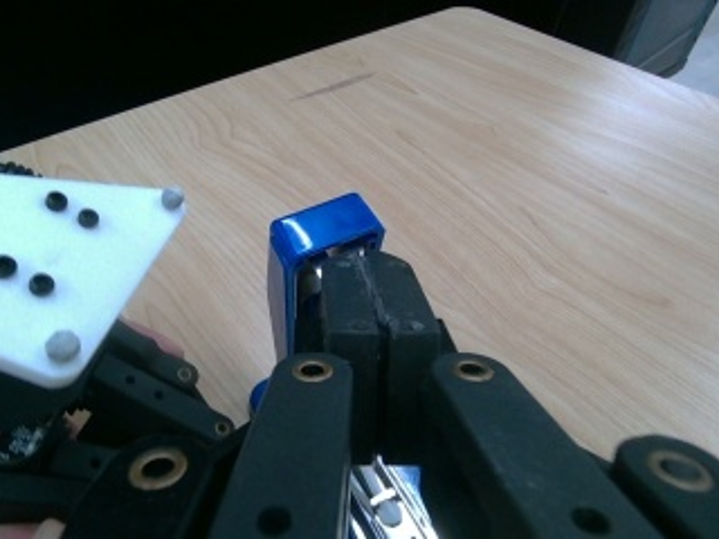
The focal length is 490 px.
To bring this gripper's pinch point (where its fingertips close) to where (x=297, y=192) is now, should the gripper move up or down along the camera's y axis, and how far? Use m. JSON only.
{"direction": "up", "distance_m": 0.058}

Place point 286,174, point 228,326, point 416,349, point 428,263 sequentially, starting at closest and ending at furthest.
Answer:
point 416,349
point 228,326
point 428,263
point 286,174

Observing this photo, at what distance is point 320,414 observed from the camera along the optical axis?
2.42 inches

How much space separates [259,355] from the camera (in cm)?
23.8

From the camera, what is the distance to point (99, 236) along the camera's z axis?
0.10 metres

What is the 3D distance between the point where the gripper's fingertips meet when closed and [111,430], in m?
0.10

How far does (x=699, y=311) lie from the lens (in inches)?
10.54

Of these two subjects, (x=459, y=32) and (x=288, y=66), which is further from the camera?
(x=459, y=32)

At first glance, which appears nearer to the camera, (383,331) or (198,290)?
(383,331)

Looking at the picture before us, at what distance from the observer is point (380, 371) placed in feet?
0.26

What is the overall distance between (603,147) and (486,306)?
19.0 cm

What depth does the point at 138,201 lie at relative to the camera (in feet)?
0.37

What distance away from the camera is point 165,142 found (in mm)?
362

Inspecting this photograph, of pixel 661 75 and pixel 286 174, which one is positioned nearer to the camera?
pixel 286 174

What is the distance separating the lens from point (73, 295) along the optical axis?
0.09 m

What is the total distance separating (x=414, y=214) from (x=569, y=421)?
0.487 ft

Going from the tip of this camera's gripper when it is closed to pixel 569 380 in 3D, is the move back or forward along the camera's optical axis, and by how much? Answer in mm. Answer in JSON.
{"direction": "forward", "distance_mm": 123}

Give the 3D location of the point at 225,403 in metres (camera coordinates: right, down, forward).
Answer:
(-0.061, 0.061, 0.219)

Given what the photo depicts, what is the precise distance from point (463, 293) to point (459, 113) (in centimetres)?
19.2

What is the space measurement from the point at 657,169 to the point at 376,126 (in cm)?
20.0

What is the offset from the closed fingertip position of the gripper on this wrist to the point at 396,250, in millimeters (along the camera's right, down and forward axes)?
(21, -18, 178)

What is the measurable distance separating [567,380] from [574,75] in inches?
12.90

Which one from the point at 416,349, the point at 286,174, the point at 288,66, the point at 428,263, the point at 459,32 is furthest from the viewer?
the point at 459,32

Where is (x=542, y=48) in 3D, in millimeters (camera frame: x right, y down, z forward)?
(178, -217, 491)

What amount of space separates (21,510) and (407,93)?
1.296 feet

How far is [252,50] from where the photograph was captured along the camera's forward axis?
0.76m

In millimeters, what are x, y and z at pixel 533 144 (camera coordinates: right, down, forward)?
(128, -92, 371)
